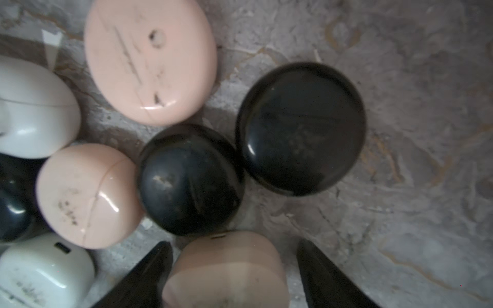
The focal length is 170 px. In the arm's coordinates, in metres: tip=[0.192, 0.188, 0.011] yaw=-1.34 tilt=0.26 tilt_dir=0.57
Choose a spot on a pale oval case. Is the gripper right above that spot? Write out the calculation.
Pale oval case: at (91, 210)
Going straight down, the gripper lands at: (238, 243)
Offset right in the image ≈ -0.064 m
Offset up in the image ≈ 0.029 m
Image right, in the arm's axes = (cos(yaw), sin(yaw)) = (cos(-1.34), sin(-1.34)) = (0.229, -0.973)
Image up, in the arm's axes = (-sin(yaw), cos(yaw)) = (0.973, 0.229)
Move = offset right · image right + offset up · image up = -0.064 · (0.229, -0.973) + 0.029 · (0.973, 0.229) = (0.014, 0.069) m
Target = tip + move = (0.192, 0.188) + (0.014, 0.069) = (0.206, 0.257) m
Distance to move = √(0.014² + 0.069²) = 0.070 m
Lined up (within 0.02 m)? 0.070 ≥ 0.02, so no
